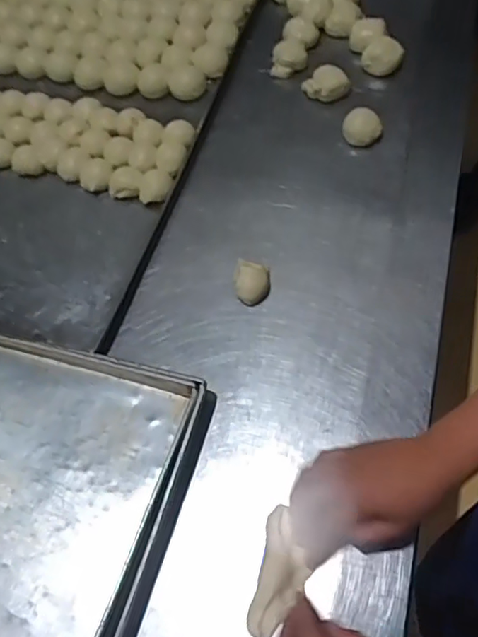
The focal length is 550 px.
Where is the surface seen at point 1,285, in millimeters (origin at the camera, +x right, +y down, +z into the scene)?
(-281, -39, 676)

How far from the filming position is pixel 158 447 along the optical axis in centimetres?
55.6

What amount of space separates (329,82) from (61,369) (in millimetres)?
506

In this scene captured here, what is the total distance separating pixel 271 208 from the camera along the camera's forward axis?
690mm

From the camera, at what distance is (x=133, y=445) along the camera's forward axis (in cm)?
55.8

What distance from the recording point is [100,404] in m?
0.584

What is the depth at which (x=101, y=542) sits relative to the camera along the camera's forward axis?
1.673ft

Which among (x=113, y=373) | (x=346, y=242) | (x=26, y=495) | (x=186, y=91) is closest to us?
(x=26, y=495)

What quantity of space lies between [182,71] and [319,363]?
0.481 metres

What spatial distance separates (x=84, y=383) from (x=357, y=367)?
29.0 cm

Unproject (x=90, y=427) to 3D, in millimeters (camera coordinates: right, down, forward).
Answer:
(-151, 112, 573)

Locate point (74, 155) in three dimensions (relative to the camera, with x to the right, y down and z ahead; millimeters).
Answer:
(-214, -213, 744)

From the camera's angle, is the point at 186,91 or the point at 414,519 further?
the point at 186,91

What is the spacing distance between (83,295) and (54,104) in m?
0.294

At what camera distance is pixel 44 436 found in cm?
57.2

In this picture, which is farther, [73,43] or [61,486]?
[73,43]

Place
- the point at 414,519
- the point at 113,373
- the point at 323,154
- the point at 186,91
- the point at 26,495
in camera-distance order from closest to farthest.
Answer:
the point at 414,519
the point at 26,495
the point at 113,373
the point at 323,154
the point at 186,91

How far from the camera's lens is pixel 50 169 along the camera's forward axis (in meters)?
0.746

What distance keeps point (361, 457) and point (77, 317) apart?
36.2 centimetres

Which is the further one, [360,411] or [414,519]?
[360,411]

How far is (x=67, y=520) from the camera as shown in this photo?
0.525m

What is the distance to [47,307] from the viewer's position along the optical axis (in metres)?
0.660

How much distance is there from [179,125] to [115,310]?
0.263 m
